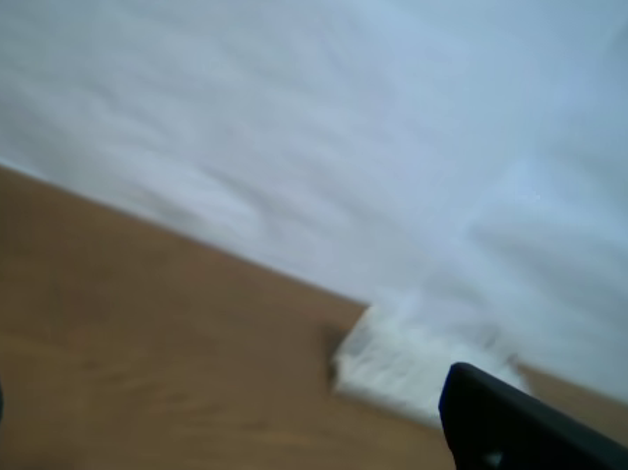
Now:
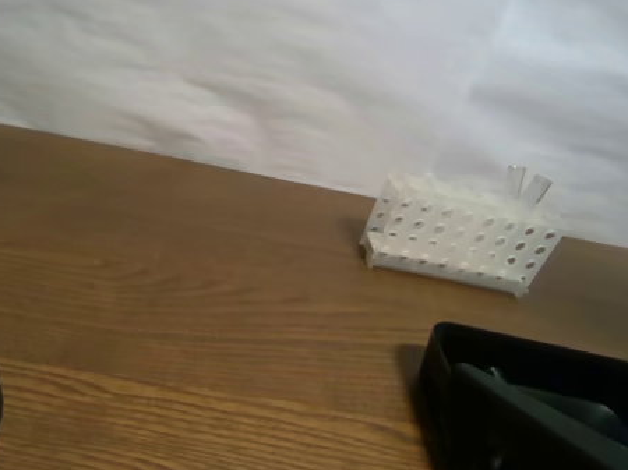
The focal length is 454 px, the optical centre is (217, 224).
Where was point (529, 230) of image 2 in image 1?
hidden
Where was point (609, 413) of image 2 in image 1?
out of view
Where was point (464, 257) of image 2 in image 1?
[423, 401]
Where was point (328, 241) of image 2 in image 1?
[302, 355]
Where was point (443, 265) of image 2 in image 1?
[403, 404]
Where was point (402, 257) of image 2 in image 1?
[366, 389]
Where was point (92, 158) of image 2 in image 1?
[98, 225]
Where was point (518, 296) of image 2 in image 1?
hidden
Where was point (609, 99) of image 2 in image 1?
[599, 260]
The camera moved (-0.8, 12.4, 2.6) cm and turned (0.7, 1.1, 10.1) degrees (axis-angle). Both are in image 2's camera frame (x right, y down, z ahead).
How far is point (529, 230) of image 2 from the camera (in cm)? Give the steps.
Same point in image 1: hidden, so can't triangulate
Depth by eye ≈ 45.3 cm
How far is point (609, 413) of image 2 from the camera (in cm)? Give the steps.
Same point in image 1: out of view, so can't triangulate
Depth by eye ≈ 35.5 cm
